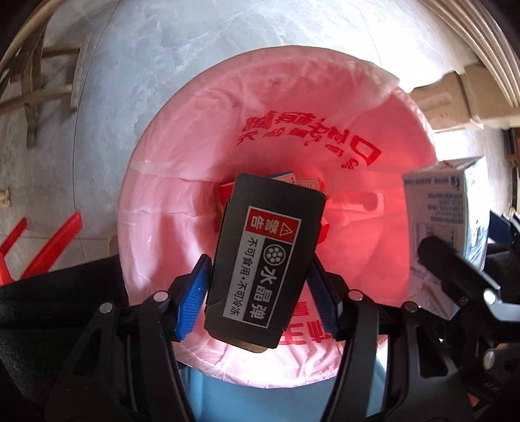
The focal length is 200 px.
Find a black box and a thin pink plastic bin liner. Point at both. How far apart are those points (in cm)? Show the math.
Black box: at (269, 230), depth ≈ 9.9 cm
Thin pink plastic bin liner: at (309, 112), depth ≈ 16.4 cm
Difference in the image plane ≈ 10.7 cm
Depth difference = 16.4 - 9.9 = 6.5 cm
Distance = √(difference in the image plane² + depth difference²) = √(10.7² + 6.5²) = 12.5 cm
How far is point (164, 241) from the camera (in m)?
0.128
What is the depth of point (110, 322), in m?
0.051
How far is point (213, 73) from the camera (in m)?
0.085
